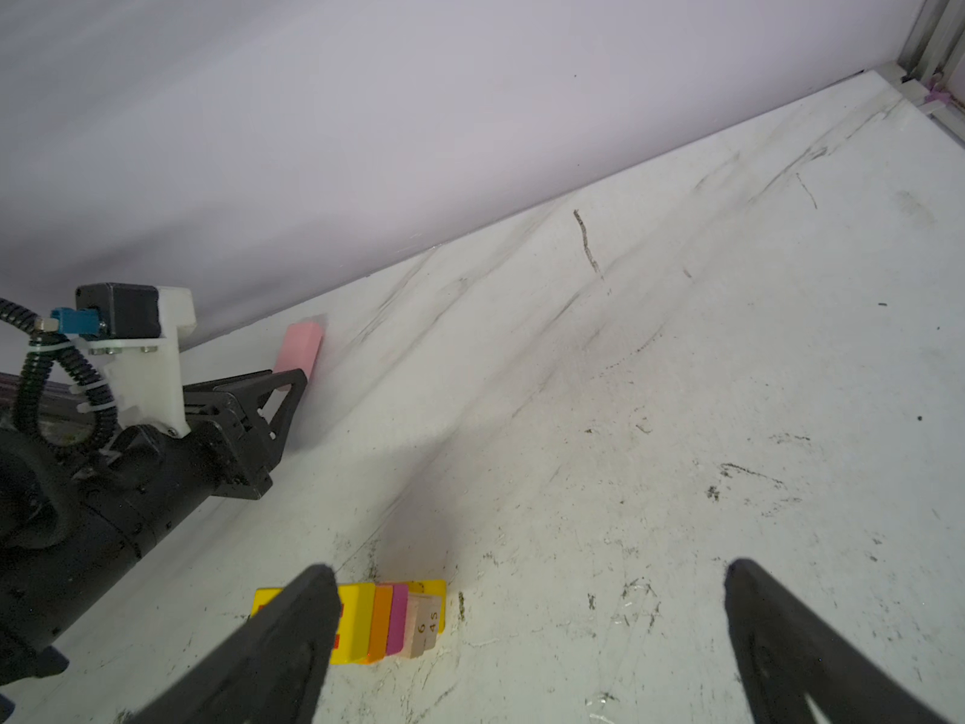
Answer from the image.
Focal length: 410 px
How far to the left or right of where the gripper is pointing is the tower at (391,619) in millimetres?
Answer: Relative to the jaws, the side-to-side position of the tower at (391,619) is 64 mm left.
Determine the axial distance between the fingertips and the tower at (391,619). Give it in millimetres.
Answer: Measured along the approach axis, the fingertips are short of the tower at (391,619) by 62 mm.
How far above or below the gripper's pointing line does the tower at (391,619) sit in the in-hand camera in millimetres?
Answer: The vertical component of the tower at (391,619)'s offset from the gripper axis, in the wrist image, is 114 mm down.
